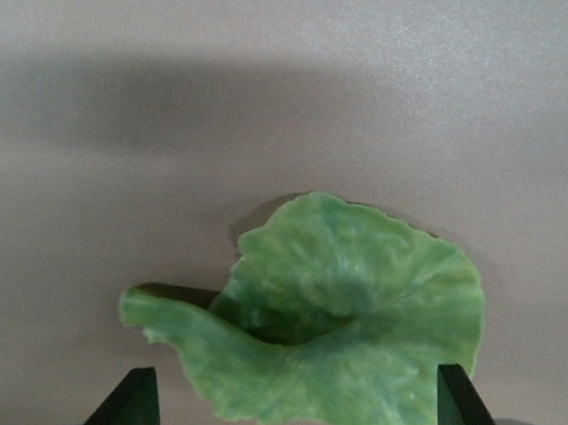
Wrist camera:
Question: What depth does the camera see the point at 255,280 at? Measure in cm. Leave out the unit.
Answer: 19.3

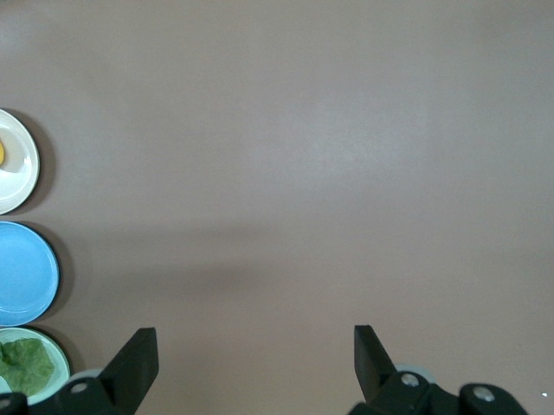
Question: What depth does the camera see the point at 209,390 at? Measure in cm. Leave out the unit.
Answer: 64.9

